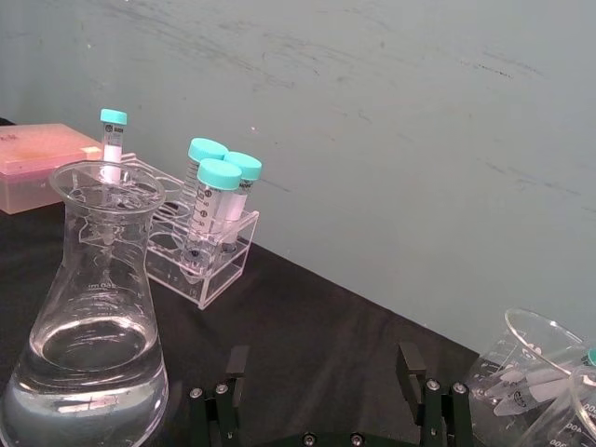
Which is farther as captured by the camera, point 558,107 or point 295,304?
point 558,107

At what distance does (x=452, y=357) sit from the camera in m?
0.38

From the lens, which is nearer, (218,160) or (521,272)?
(218,160)

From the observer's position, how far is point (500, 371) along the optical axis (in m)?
0.31

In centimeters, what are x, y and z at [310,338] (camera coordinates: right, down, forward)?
(1.2, 10.6, 34.1)

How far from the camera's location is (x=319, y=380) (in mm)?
306

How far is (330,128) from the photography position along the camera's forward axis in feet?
2.14

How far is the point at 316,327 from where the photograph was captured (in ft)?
1.16

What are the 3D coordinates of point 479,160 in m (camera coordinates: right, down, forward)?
(0.295, -0.104, 0.592)

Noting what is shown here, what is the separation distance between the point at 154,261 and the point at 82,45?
681 millimetres

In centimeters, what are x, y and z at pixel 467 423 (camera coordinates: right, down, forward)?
(5.7, 6.7, 12.2)

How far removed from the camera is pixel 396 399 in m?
0.32

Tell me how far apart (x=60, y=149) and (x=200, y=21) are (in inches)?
16.29

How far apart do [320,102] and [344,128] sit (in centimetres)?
6.1

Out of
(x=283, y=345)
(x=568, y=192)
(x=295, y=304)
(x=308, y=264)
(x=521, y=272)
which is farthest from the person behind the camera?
(x=308, y=264)

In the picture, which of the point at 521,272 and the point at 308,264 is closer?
the point at 521,272

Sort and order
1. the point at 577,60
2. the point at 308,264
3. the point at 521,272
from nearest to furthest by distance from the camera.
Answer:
the point at 577,60
the point at 521,272
the point at 308,264

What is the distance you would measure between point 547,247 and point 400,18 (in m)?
0.44

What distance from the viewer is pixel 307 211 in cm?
72.2

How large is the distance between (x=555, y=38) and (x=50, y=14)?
94.3cm

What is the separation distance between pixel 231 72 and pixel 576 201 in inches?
24.49

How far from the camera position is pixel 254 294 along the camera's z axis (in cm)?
36.5

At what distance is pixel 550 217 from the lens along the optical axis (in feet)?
1.93
